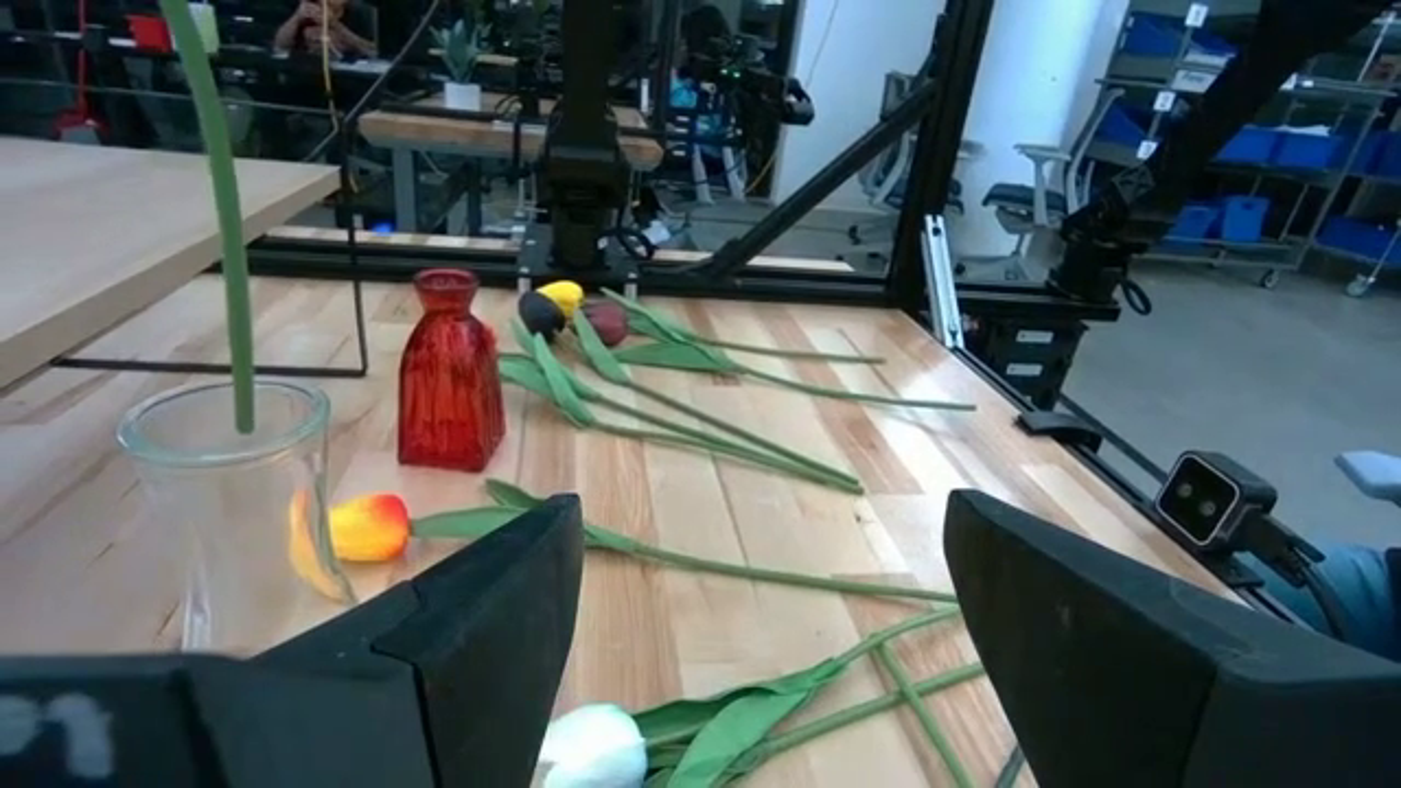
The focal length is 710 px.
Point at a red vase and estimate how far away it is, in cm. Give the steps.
Location: (449, 379)
Edges: (452, 270), (452, 467)
Apparent size = 467 - 270 = 197 px
Physical size: about 11.6 cm
Depth = focal length * physical size / apparent size = 710 * 11.6 / 197 = 41.8 cm
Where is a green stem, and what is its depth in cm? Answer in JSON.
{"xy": [883, 653], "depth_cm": 33.4}
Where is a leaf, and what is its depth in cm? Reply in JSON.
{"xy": [449, 522], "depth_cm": 37.3}
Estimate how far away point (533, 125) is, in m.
1.919
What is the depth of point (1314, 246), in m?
4.929
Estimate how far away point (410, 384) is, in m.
0.410
